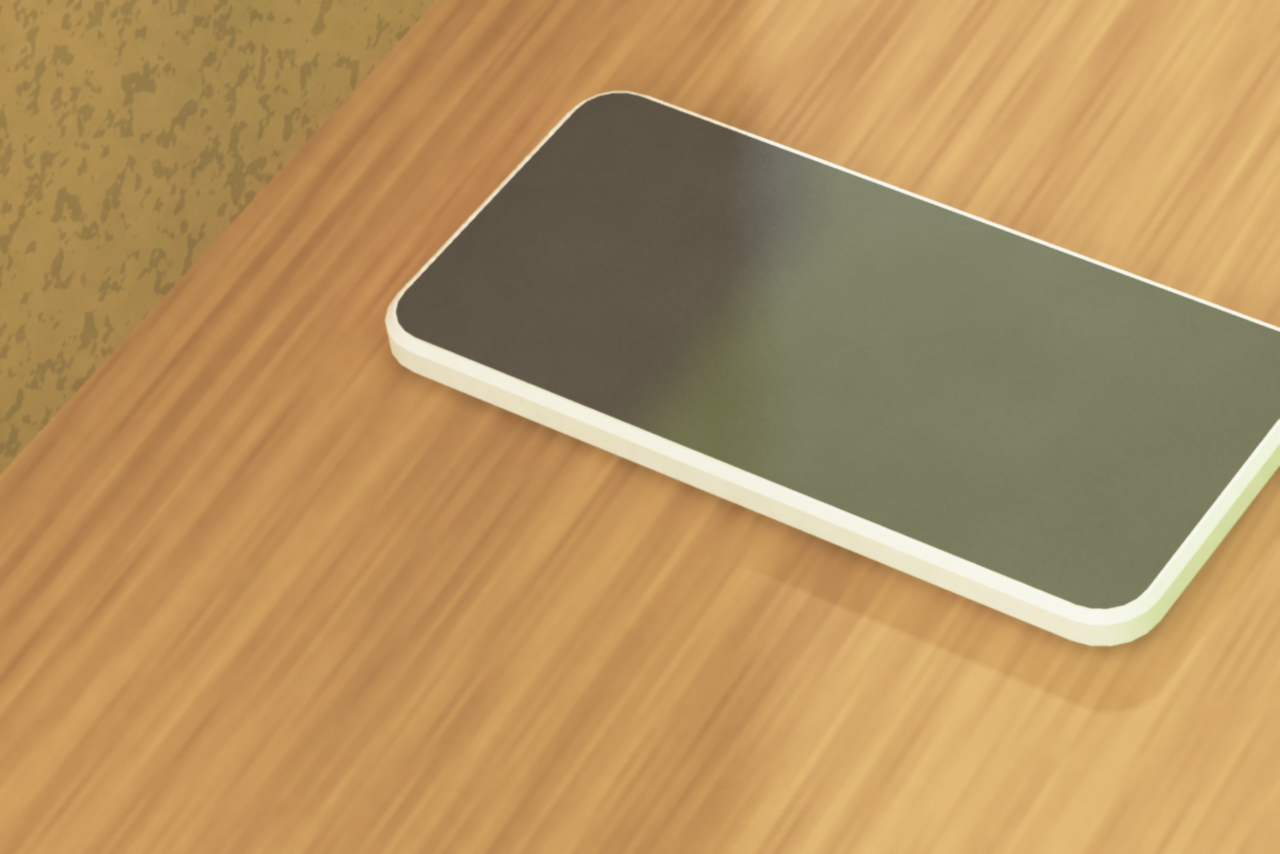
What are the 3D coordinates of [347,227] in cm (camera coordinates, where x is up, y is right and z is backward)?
(3.6, -5.2, -91.9)

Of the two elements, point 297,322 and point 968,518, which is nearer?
point 968,518

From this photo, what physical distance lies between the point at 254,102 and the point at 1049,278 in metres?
0.148

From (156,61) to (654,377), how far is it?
0.337ft

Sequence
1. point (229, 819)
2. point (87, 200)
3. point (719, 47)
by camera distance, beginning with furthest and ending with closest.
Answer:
point (719, 47) > point (87, 200) > point (229, 819)

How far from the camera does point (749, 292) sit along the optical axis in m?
0.884

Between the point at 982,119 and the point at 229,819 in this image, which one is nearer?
the point at 229,819

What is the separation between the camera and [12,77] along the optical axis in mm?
850

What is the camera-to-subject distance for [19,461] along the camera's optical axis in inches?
34.88

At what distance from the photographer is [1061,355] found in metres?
0.864

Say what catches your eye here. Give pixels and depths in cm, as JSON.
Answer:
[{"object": "phone", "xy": [857, 364], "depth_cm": 86.8}]

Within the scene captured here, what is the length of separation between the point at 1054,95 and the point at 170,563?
184mm

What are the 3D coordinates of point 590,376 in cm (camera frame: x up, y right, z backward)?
(0.9, -0.8, -87.3)

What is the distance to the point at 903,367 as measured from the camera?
2.843ft

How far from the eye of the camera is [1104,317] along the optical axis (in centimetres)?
87.0

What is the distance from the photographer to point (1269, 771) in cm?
80.6

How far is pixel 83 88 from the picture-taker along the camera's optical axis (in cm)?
86.9

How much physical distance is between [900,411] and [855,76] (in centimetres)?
9.5
